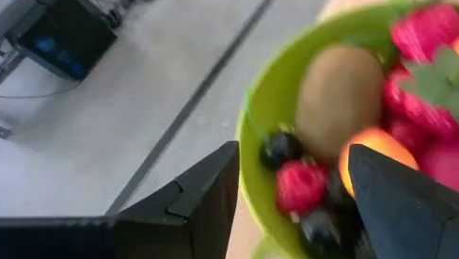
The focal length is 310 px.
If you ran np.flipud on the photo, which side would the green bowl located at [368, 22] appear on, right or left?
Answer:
right
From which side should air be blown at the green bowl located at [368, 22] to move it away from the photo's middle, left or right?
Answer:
left
